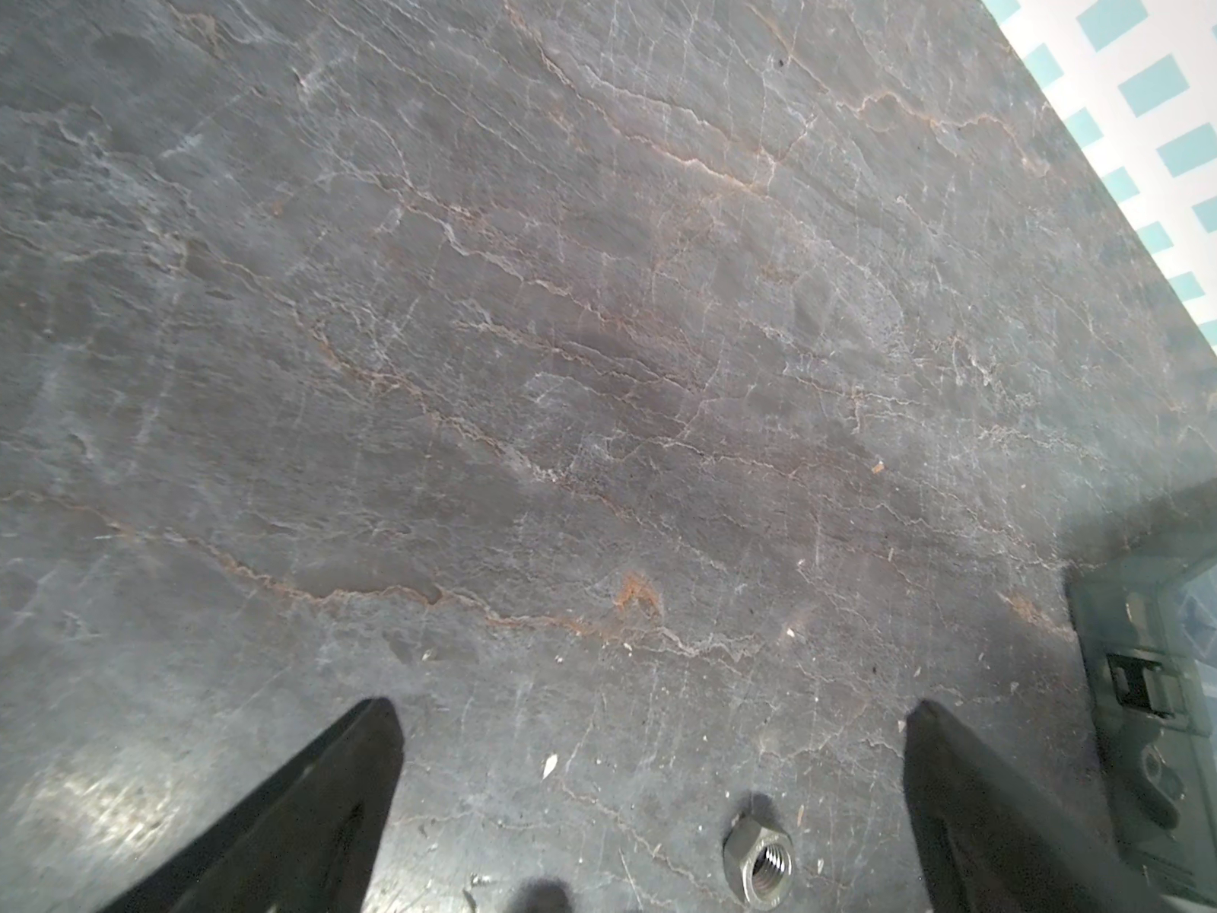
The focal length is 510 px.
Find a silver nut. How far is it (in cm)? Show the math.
Pixel: (759, 854)
Edge pixels: (723, 850), (791, 880)
Size in pixels = √((791 - 723)² + (880 - 850)²) = 74 px
Actual size ≈ 2.8 cm
Depth = focal length · actual size / size in pixels = 510 · 2.8 / 74 = 19.3 cm
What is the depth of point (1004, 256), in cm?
32.6
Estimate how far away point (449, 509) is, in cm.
16.5
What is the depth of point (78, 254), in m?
0.134
